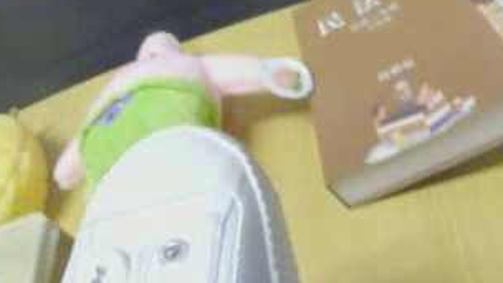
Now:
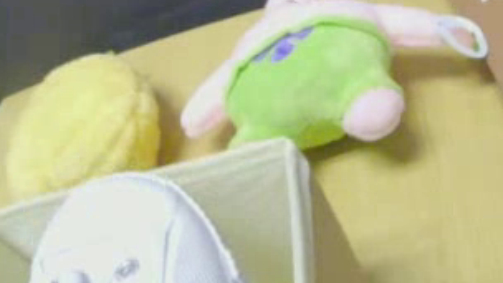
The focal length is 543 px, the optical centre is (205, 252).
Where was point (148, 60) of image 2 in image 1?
[46, 113]
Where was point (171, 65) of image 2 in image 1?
[63, 118]
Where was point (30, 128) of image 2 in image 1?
out of view
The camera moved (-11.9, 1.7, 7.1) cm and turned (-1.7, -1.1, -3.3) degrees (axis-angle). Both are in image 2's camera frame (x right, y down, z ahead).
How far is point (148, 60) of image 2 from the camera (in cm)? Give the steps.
Same point in image 1: (46, 113)
Lens distortion: too large to triangulate
Depth by eye ≈ 64.8 cm
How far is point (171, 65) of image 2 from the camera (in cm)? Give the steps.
Same point in image 1: (63, 118)
Lens distortion: too large to triangulate
Depth by eye ≈ 61.8 cm
